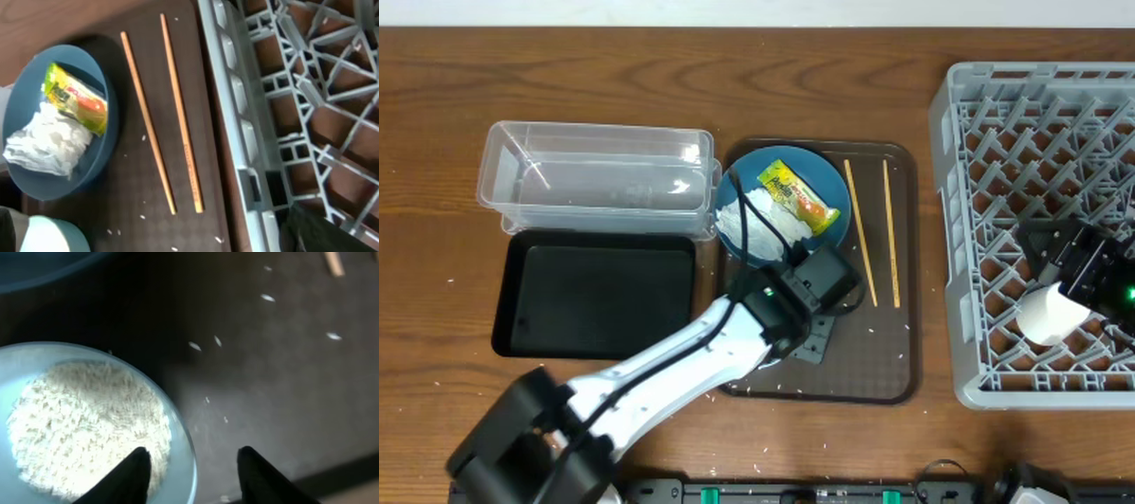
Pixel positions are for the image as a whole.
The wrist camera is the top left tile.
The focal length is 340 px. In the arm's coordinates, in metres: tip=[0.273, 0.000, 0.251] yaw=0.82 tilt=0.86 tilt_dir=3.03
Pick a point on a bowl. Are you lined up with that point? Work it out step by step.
Bowl: at (56, 250)
Where the gripper would land if it went straight down: (308, 204)
Gap right in the image ≈ -0.284 m
Gap up in the image ≈ -0.062 m
Image right, in the arm's axes = (cos(yaw), sin(yaw)) = (cos(0.82), sin(0.82)) = (0.682, 0.731)
Image up, in the arm's axes = (-sin(yaw), cos(yaw)) = (-0.731, 0.682)
Move = gap right × image right + gap up × image up = -0.284 × (0.682, 0.731) + (-0.062) × (-0.731, 0.682) = (-0.148, -0.250) m
Target = tip + move = (0.273, 0.000) + (-0.148, -0.250) = (0.125, -0.250) m
Distance to move = √((-0.148)² + (-0.250)²) = 0.291 m
Lined up (within 0.02 m)? 0.291 ≥ 0.02, so no
